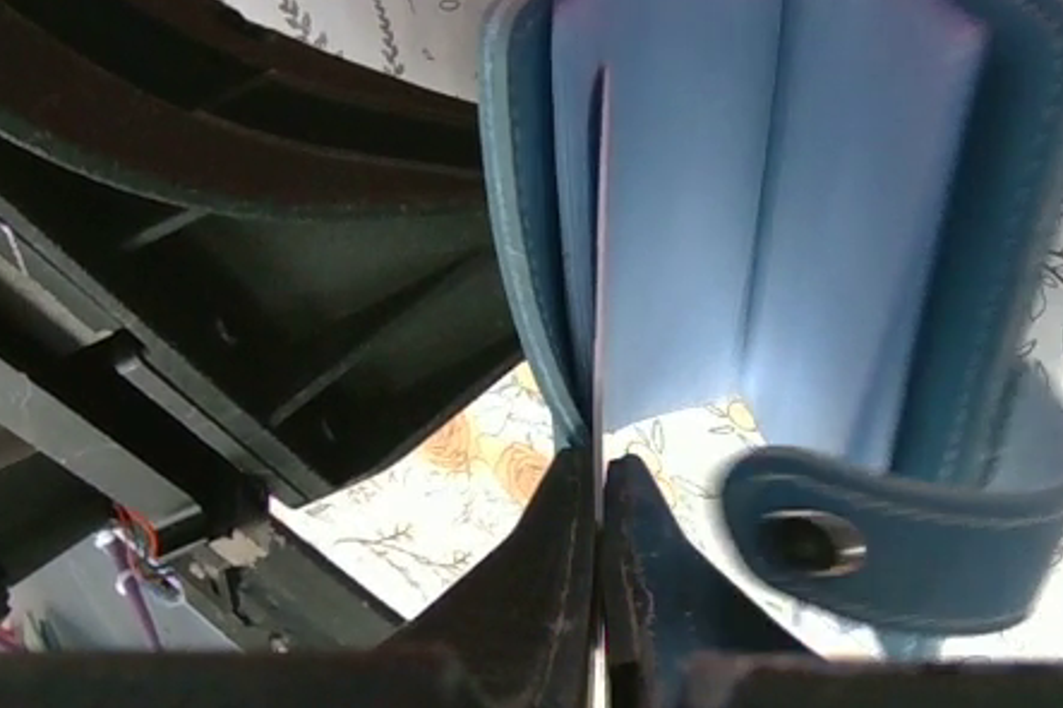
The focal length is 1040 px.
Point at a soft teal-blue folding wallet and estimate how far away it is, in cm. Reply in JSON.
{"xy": [788, 87], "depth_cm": 14.7}
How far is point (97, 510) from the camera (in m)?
0.472
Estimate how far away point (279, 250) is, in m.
0.165
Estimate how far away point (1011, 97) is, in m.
0.116
